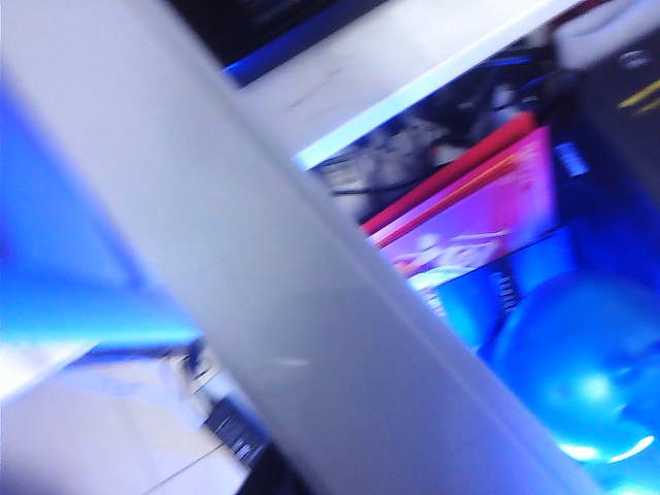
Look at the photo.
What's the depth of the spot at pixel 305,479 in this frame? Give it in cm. About 7.9 centimetres.
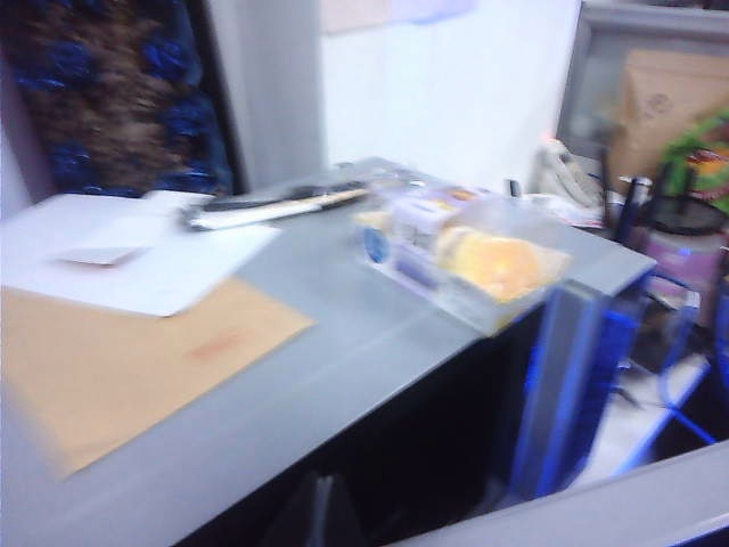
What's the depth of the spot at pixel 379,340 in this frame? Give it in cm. About 31.2 centimetres.
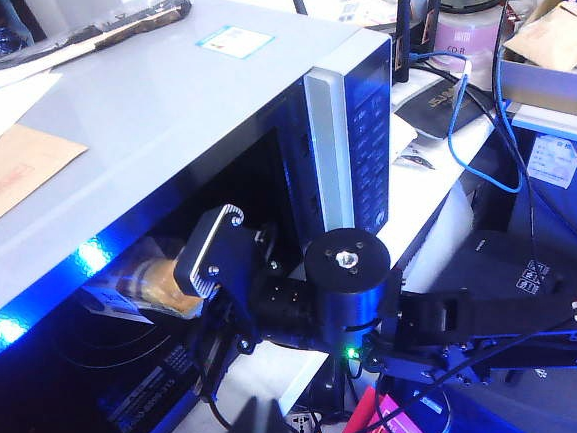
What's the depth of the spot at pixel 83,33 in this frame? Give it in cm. About 45.5 centimetres.
